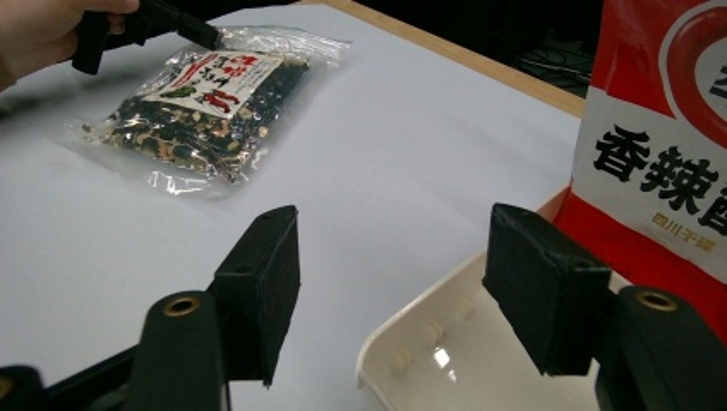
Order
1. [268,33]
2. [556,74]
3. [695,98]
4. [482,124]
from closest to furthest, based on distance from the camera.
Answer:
1. [695,98]
2. [482,124]
3. [268,33]
4. [556,74]

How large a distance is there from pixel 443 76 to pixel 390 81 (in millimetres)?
65

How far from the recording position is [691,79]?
160 mm

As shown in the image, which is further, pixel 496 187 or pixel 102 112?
pixel 102 112

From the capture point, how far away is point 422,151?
35.0 centimetres

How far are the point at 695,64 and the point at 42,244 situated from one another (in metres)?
0.41

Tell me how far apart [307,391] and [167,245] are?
15.6 centimetres

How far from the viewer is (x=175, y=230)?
0.29 metres

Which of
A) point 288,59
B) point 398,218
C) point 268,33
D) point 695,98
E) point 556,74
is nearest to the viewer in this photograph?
point 695,98

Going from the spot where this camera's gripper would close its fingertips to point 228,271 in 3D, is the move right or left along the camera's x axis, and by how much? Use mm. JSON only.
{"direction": "left", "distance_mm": 34}

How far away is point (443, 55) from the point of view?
0.51 m

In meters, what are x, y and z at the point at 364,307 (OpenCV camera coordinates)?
(0.001, 0.066, 0.245)

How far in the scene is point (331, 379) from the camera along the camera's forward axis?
215 mm

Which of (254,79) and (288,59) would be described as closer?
(254,79)

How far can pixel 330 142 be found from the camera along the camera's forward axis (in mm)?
358

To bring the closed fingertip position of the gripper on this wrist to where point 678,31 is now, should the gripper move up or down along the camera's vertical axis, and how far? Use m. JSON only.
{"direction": "up", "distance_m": 0.083}

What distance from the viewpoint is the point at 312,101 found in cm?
40.6

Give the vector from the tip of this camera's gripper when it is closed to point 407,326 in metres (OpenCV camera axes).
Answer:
(0.014, 0.053, 0.080)

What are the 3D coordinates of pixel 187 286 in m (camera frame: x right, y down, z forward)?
(-0.121, 0.055, 0.257)

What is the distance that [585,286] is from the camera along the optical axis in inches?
2.75

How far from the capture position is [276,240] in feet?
0.27

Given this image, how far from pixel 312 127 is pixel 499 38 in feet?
4.91

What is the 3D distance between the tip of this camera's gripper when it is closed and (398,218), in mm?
184

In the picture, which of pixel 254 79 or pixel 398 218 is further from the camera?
pixel 254 79

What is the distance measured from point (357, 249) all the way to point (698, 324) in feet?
0.73

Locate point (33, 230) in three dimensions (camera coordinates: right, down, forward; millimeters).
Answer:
(-259, 18, 291)

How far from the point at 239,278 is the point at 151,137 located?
12.91 inches
